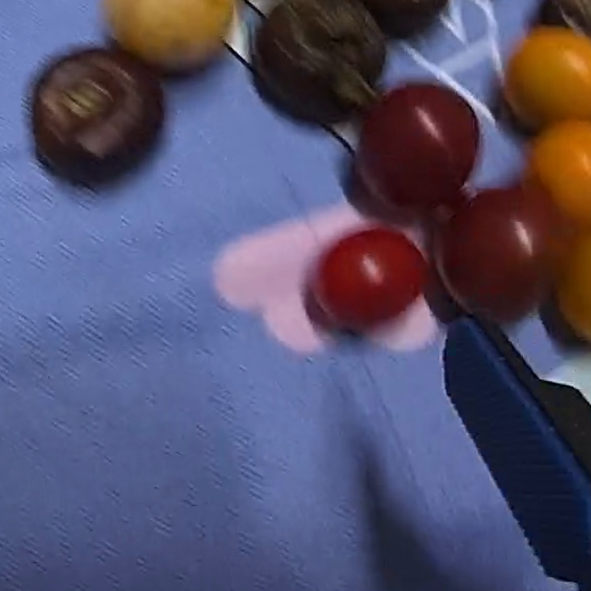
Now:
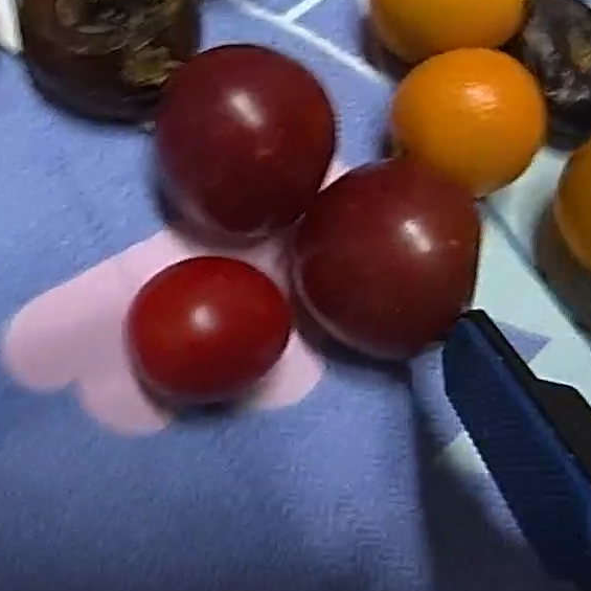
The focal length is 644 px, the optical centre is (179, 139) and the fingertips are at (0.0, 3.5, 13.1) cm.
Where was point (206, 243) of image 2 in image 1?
[381, 218]
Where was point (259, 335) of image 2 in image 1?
[410, 290]
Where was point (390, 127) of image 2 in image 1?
[513, 164]
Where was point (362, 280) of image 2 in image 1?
[485, 267]
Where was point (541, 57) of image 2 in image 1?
out of view
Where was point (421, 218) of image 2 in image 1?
[532, 232]
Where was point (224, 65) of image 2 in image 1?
[418, 98]
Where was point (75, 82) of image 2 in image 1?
[292, 88]
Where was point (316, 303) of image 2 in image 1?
[449, 278]
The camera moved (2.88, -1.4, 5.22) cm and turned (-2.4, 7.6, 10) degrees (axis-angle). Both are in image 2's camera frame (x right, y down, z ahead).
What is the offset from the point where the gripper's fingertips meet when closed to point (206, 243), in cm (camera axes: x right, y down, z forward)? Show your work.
Same point in image 1: (381, 218)
Lens distortion: too large to triangulate
Estimated depth: about 13.9 cm
Right of the camera = (x - centre x) * depth / focal length = (206 - 179) * 13.9 / 644 = 0.6 cm
Down from the camera = (y - centre y) * depth / focal length = (243 - 139) * 13.9 / 644 = 2.2 cm
From the fingertips = (right, down, depth) - fingertips = (0.6, 2.2, 13.9) - (0.0, 3.5, 13.1) = (0.6, -1.3, 0.8) cm
Between the fingers? maybe
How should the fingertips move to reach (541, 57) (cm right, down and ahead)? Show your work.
Same point in image 1: out of view, so can't triangulate
Estimated depth: about 14.8 cm
Right of the camera: about 9.4 cm
Down from the camera: about -2.2 cm
From the fingertips = (right, down, depth) - fingertips = (9.4, -2.2, 14.8) - (0.0, 3.5, 13.1) = (9.4, -5.7, 1.7) cm
Between the fingers? no
